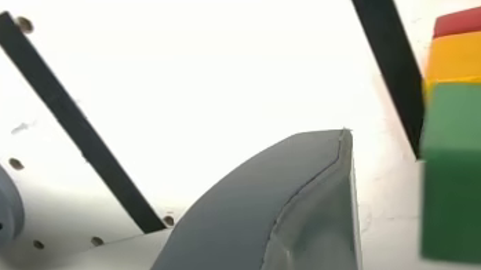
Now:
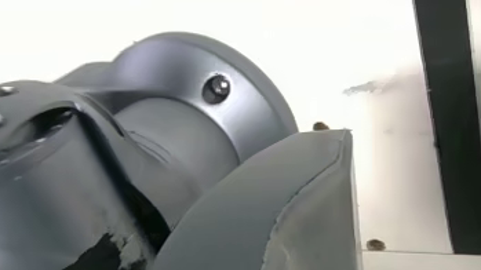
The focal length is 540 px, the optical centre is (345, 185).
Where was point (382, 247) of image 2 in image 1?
[101, 241]
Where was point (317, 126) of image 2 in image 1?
[11, 161]
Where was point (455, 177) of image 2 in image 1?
[109, 176]
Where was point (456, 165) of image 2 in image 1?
[104, 168]
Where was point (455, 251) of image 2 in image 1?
[144, 231]
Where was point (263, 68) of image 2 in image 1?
out of view
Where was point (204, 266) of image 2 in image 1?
on the gripper
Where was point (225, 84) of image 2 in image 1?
out of view
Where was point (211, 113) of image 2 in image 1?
out of view
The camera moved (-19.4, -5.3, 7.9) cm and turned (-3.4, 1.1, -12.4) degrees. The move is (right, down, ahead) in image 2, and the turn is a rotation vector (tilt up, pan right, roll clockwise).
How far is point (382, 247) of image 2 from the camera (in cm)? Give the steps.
Same point in image 1: (101, 241)
Lens distortion: small
Without the rotation = (101, 241) rotated by (3.4, -1.1, 12.4) degrees = (86, 154)
Shift in x = 86 − 382 = -296 px
Pixels from centre = 86 − 345 = -259 px
Depth = (focal length × move right − pixels from centre × move ahead) ÷ shift = (540 × (-19.4) − (-259) × 7.9) ÷ (-296) = (-10476 − (-2046.1)) ÷ (-296) = -8429.9 ÷ (-296) = 28.5 cm
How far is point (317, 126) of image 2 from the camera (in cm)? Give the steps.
Same point in image 1: (11, 161)
Lens distortion: small
Without the rotation = (11, 161) rotated by (3.4, -1.1, 12.4) degrees = (10, 55)
Shift in x = 10 − 317 = -307 px
Pixels from centre = 10 − 345 = -335 px
Depth = (focal length × move right − pixels from centre × move ahead) ÷ shift = (540 × (-19.4) − (-335) × 7.9) ÷ (-307) = (-10476 − (-2646.5)) ÷ (-307) = -7829.5 ÷ (-307) = 25.5 cm
